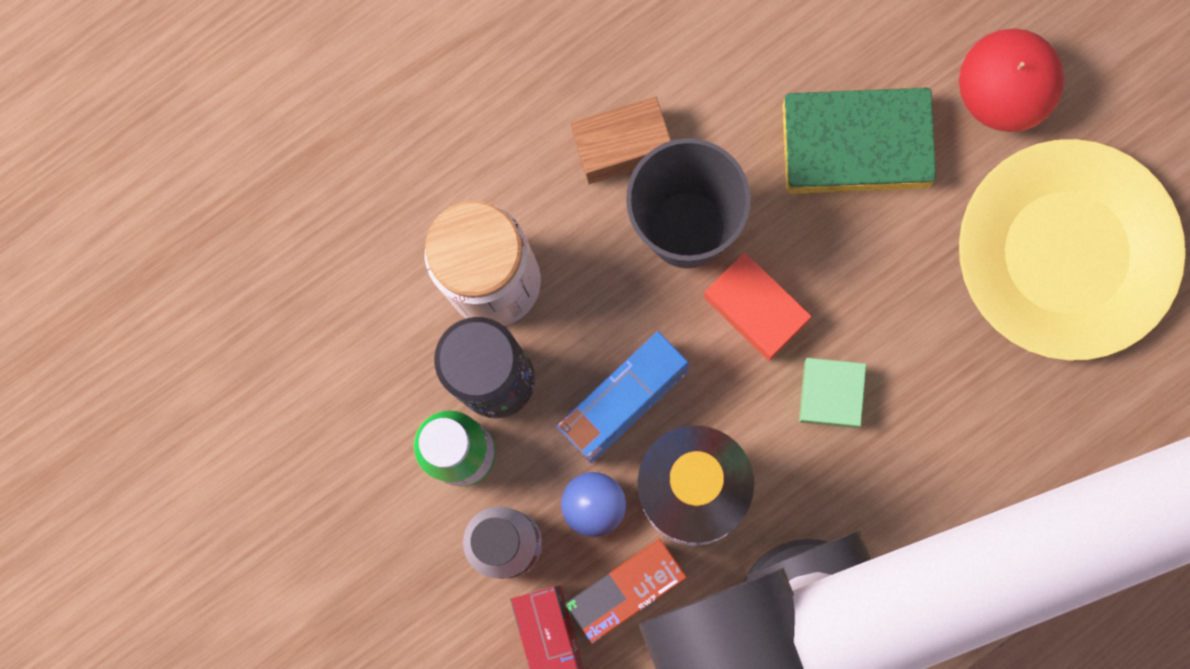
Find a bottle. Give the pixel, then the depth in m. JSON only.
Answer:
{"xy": [695, 485], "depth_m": 1.094}

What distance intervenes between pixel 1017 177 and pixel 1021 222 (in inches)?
1.20

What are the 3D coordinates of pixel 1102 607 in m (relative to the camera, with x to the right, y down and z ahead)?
(0.523, 0.281, 2.007)

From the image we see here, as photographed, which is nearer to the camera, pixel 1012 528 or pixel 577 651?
pixel 1012 528

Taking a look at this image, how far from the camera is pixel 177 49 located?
53.70 inches

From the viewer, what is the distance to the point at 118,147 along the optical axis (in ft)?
4.453

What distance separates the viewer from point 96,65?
1365mm

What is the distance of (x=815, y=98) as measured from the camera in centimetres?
131.0

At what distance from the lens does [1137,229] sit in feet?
4.302

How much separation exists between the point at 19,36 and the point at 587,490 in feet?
1.694

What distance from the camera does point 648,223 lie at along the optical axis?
1.312m

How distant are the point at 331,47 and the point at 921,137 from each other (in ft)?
1.353

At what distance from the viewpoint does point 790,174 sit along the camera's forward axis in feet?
4.281

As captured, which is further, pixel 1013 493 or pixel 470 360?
pixel 1013 493

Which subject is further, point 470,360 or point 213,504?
point 213,504

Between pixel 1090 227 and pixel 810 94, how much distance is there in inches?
8.28

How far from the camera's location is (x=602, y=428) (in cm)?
125.2

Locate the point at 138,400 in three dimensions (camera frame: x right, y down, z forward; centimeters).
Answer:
(-31.3, 4.5, 133.5)
